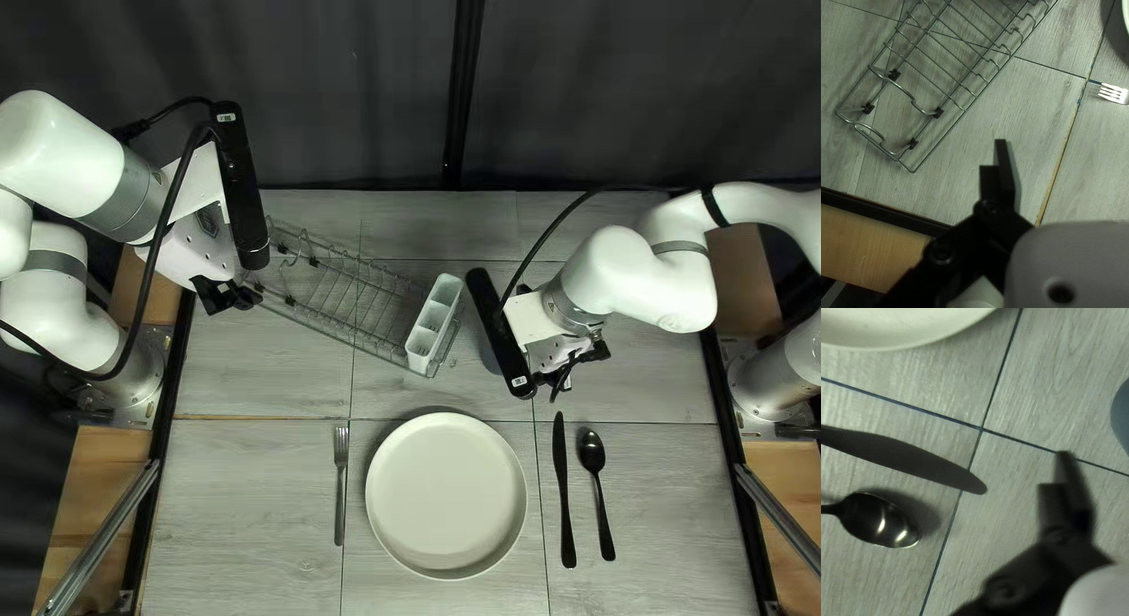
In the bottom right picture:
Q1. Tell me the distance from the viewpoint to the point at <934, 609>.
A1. 33.0 cm

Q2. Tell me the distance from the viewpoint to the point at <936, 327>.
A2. 25.0 cm

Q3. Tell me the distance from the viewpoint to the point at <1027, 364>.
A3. 26.5 cm

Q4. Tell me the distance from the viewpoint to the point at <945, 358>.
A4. 26.6 cm

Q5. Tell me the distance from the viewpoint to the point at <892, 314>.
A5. 25.8 cm

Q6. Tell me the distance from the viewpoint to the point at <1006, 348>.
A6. 26.3 cm

